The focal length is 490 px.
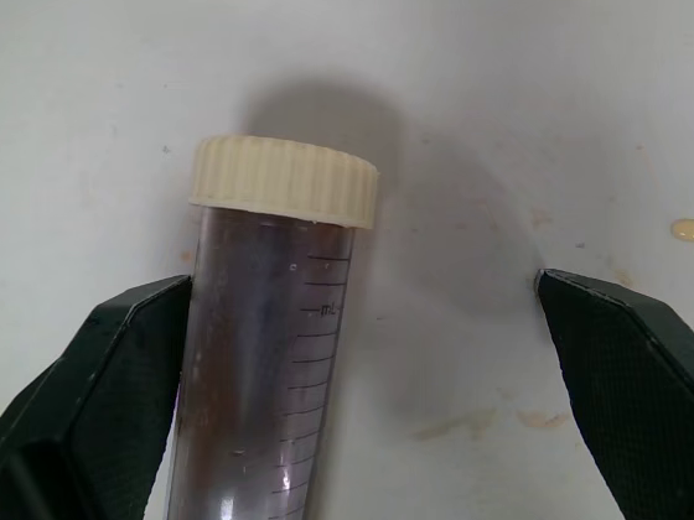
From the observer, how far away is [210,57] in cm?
10.2

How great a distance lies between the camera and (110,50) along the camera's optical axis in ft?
0.336

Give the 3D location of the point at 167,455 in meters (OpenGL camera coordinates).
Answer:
(-0.038, -0.042, -0.103)

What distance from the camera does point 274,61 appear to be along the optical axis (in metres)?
0.101

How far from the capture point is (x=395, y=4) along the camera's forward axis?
0.100m

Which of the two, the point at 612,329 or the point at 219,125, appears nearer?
the point at 612,329

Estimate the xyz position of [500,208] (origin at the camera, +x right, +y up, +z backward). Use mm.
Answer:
(31, 11, -102)

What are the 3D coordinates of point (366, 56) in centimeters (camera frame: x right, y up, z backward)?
(0.4, 4.2, -10.0)

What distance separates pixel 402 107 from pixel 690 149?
0.058 m

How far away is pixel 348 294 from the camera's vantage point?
103 millimetres

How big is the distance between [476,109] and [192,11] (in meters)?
0.063

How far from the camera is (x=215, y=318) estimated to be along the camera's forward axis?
0.261ft

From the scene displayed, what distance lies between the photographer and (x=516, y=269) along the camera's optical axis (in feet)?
0.337

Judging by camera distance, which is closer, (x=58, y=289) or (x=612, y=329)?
(x=612, y=329)

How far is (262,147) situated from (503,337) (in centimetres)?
6.3

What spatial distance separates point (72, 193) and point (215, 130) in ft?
0.115

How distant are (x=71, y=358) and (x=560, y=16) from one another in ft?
0.352

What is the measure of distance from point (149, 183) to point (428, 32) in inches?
2.62

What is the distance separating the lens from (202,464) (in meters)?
0.084

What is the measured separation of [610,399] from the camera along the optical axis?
78 millimetres
